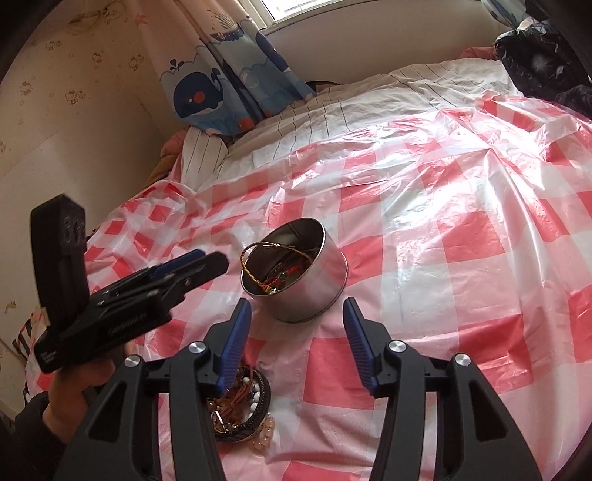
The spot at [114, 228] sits 0.452 m from the camera.
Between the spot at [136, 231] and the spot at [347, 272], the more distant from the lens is the spot at [136, 231].
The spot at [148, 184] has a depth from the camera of 0.748 m.
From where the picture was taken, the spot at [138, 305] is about 0.100 m away.
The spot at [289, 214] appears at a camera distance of 0.336 m.
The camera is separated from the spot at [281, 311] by 0.202 m.
